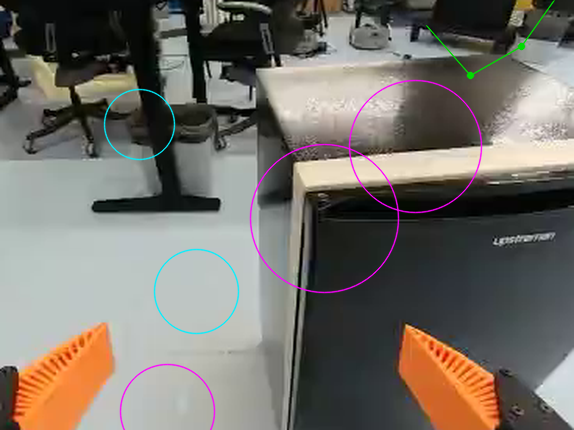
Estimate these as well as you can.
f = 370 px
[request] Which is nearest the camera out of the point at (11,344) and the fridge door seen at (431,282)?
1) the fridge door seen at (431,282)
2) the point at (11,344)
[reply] 1
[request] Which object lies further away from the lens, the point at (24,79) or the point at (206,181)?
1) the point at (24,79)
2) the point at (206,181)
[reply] 1
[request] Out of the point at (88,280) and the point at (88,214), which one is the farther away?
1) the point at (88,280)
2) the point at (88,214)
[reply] 2
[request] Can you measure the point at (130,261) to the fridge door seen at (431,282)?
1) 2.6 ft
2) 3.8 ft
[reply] 2
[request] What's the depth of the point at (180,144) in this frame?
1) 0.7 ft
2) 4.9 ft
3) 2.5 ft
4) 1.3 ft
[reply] 2
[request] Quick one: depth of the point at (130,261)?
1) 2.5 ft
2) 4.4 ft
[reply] 2
